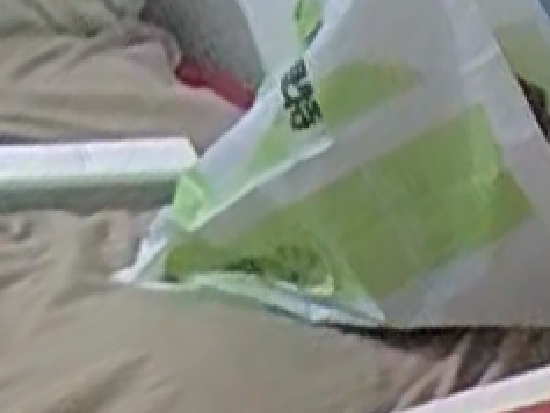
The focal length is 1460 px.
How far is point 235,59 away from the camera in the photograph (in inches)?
55.30

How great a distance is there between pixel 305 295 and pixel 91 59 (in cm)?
54.7

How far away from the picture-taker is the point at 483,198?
0.771 meters

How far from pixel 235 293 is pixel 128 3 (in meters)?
0.674

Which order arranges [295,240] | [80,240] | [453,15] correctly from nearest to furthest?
[453,15], [295,240], [80,240]

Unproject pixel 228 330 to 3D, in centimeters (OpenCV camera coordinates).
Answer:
(-2.5, 6.8, 80.5)

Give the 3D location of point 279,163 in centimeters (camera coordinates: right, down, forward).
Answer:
(0.3, -2.4, 80.9)

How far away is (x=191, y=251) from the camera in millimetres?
896

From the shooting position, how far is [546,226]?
77.6 cm

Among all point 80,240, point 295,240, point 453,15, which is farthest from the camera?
point 80,240

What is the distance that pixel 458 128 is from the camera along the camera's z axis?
763mm

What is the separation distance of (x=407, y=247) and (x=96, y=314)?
19.0cm

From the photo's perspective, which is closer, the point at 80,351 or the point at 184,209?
the point at 80,351

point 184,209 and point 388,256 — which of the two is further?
point 184,209

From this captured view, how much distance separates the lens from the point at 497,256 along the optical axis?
2.554 ft

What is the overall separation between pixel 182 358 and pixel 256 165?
0.401 ft

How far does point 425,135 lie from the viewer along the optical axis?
77.6cm

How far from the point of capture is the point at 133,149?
1.116 meters

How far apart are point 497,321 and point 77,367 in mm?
226

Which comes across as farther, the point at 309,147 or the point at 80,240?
the point at 80,240

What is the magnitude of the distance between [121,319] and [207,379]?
0.102 m

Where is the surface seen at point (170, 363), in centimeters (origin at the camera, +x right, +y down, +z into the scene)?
(-5.5, 8.3, 78.1)

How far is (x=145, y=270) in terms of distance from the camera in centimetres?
91.2
